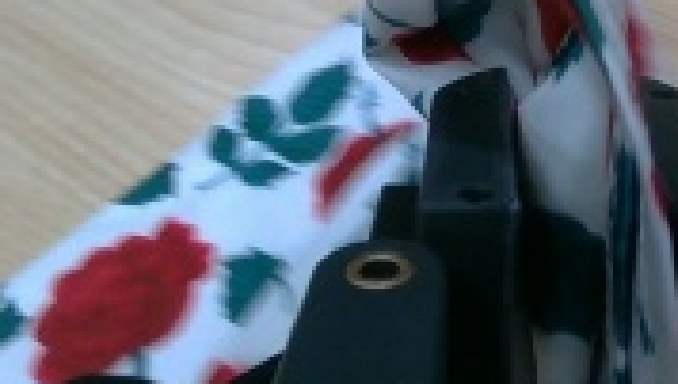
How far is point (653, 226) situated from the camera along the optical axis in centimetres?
7.3

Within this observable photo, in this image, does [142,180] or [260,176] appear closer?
[260,176]

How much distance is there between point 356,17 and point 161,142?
5.8cm

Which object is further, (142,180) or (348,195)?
(142,180)

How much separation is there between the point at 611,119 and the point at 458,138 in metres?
0.02

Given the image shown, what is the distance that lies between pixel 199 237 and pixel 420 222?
104mm

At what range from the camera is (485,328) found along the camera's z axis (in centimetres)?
7.5

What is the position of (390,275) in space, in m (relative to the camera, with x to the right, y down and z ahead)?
(0.005, 0.007, 0.074)

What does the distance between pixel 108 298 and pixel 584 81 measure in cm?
11.2

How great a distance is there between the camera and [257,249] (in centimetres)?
17.0

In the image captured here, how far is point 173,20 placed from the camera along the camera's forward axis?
0.797ft

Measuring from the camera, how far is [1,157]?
0.22 meters

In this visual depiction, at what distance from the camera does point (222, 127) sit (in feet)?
0.64

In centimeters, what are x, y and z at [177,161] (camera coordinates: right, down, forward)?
(-3.5, -0.7, 19.3)

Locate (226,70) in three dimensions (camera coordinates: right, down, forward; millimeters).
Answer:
(-29, -33, 228)

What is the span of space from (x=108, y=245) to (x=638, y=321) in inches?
5.00

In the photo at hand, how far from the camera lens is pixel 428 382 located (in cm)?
6.0

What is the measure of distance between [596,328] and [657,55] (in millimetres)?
142

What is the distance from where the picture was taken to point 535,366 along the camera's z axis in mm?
88

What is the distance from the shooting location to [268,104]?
197 millimetres
